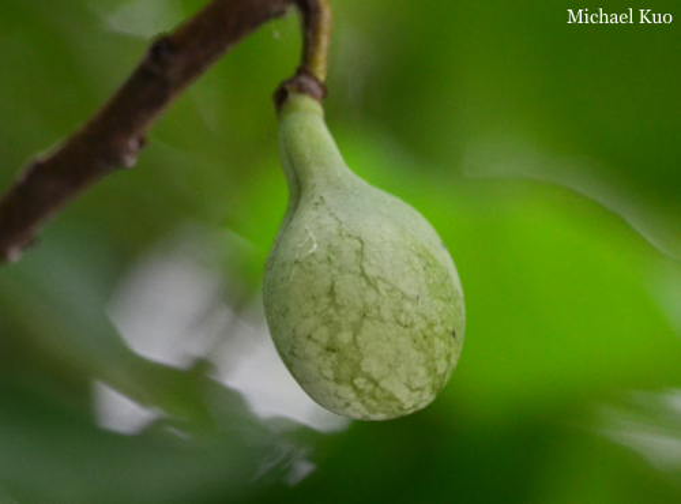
How far does the camera sit from the green fruit? No need to be exact. Spell it out. Answer: thirteen centimetres
Would a ruler show the green fruit as wider than 5 centimetres? Write 1 for yes and 0 for no. Answer: 0
How long is it, the green fruit? No need to be exact. Spell it out. Answer: four centimetres
